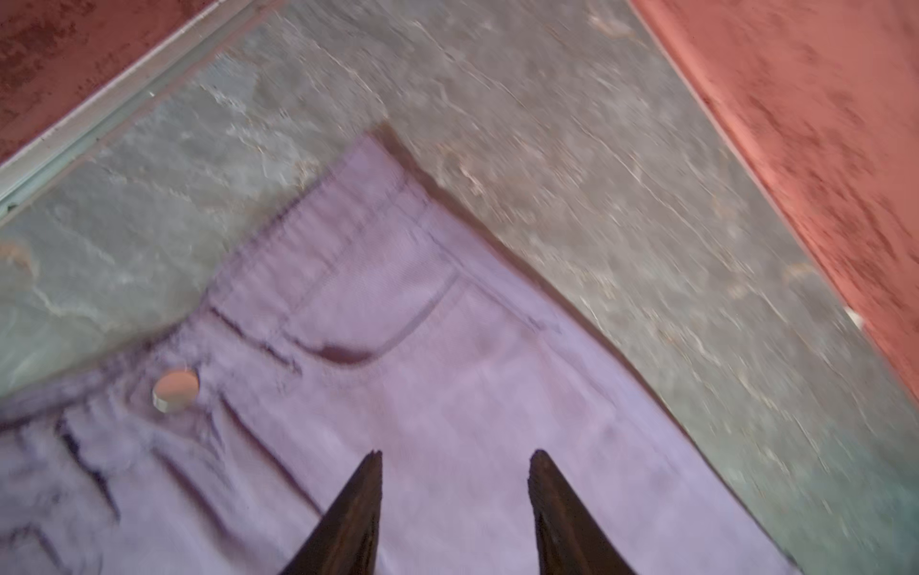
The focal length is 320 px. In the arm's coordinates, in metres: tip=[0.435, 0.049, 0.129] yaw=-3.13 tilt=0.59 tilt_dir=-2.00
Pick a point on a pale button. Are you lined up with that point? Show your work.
Pale button: at (175, 389)
Where the gripper would land: (407, 380)
Offset right in the picture ≈ -0.125 m
Offset up in the picture ≈ 0.002 m
Picture right, in the arm's axes = (cos(yaw), sin(yaw)) = (cos(-3.13), sin(-3.13)) = (-1.000, -0.012)
Picture up, in the arm's axes = (-sin(yaw), cos(yaw)) = (0.012, -1.000)
Move = offset right × picture right + offset up × picture up = -0.125 × (-1.000, -0.012) + 0.002 × (0.012, -1.000) = (0.125, -0.001) m
Target = tip + move = (0.435, 0.049) + (0.125, -0.001) = (0.560, 0.048) m
Distance to move = √(0.125² + (-0.001)²) = 0.125 m
Lined up (within 0.02 m)? 0.125 ≥ 0.02, so no
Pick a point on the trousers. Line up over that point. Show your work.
Trousers: at (447, 379)
Where the gripper would land: (407, 380)
Offset right in the picture ≈ 0.026 m
Offset up in the picture ≈ -0.001 m
Picture right, in the arm's axes = (cos(yaw), sin(yaw)) = (cos(-3.13), sin(-3.13)) = (-1.000, -0.012)
Picture up, in the arm's axes = (-sin(yaw), cos(yaw)) = (0.012, -1.000)
Move = offset right × picture right + offset up × picture up = 0.026 × (-1.000, -0.012) + (-0.001) × (0.012, -1.000) = (-0.026, 0.001) m
Target = tip + move = (0.435, 0.049) + (-0.026, 0.001) = (0.409, 0.050) m
Distance to move = √((-0.026)² + 0.001²) = 0.026 m
Lined up to begin with (within 0.02 m)? 0.026 ≥ 0.02, so no
